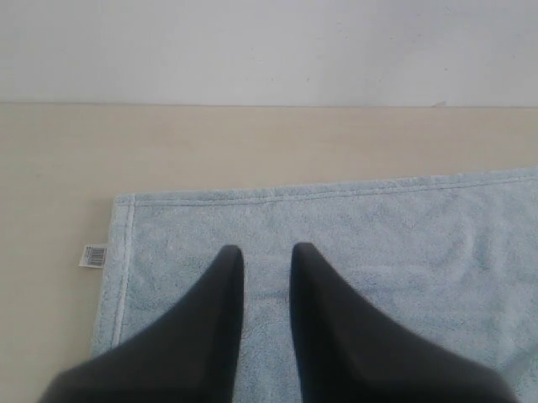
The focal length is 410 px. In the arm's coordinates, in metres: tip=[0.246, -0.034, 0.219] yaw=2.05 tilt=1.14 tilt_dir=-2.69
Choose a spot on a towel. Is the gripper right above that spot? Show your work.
Towel: at (378, 227)
Going straight down, the gripper lands: below the image
Gap right in the image ≈ 0.136 m
Gap up in the image ≈ 0.218 m
Image right, in the arm's axes = (cos(yaw), sin(yaw)) = (cos(2.05), sin(2.05)) = (-0.461, 0.887)
Image up, in the arm's axes = (-sin(yaw), cos(yaw)) = (-0.887, -0.461)
Move = gap right × image right + gap up × image up = 0.136 × (-0.461, 0.887) + 0.218 × (-0.887, -0.461) = (-0.256, 0.020) m
Target = tip + move = (0.246, -0.034) + (-0.256, 0.020) = (-0.010, -0.014) m
Distance to move = √((-0.256)² + 0.020²) = 0.257 m
Lined up (within 0.02 m)? 0.257 ≥ 0.02, so no
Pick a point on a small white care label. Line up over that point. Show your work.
Small white care label: at (93, 254)
Going straight down, the gripper lands: below the image
Gap right in the image ≈ -0.152 m
Gap up in the image ≈ 0.172 m
Image right, in the arm's axes = (cos(yaw), sin(yaw)) = (cos(2.05), sin(2.05)) = (-0.461, 0.887)
Image up, in the arm's axes = (-sin(yaw), cos(yaw)) = (-0.887, -0.461)
Move = gap right × image right + gap up × image up = -0.152 × (-0.461, 0.887) + 0.172 × (-0.887, -0.461) = (-0.082, -0.214) m
Target = tip + move = (0.246, -0.034) + (-0.082, -0.214) = (0.164, -0.248) m
Distance to move = √((-0.082)² + (-0.214)²) = 0.229 m
Lined up before moving (within 0.02 m)? 0.229 ≥ 0.02, so no
